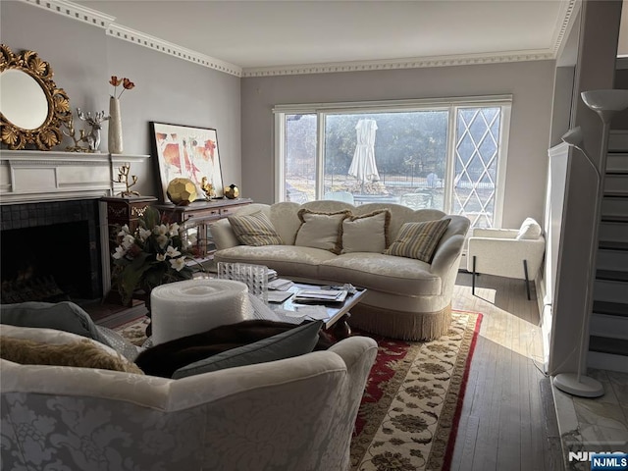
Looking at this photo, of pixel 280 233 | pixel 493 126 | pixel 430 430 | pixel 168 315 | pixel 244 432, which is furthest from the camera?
pixel 493 126

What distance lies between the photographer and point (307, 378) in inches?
37.7

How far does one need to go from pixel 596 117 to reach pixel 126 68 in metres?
4.14

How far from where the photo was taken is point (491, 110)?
5.34 metres

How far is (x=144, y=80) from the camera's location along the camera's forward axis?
4.84m

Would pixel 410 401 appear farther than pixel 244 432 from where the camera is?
Yes

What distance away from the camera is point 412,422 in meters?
2.27

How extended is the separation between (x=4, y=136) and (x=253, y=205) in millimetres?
2179

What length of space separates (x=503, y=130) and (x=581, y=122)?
292cm

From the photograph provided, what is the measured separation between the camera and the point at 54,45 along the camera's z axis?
12.2 feet

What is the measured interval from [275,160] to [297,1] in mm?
2970

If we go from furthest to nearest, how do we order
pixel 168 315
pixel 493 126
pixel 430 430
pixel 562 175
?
pixel 493 126 > pixel 562 175 > pixel 430 430 > pixel 168 315

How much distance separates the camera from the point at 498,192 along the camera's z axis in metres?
5.38

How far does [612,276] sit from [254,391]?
2869 mm

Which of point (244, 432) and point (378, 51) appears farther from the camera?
point (378, 51)

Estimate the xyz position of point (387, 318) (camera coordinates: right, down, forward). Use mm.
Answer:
(537, 609, 3393)

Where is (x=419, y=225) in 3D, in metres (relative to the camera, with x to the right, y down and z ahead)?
(0.87, -0.09, 3.82)

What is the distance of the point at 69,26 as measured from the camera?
12.5 feet

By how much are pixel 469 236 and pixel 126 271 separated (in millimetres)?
4180

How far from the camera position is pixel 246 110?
6480mm

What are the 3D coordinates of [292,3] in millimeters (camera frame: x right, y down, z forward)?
(-166, -1824, 3633)

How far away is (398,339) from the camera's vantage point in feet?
11.1
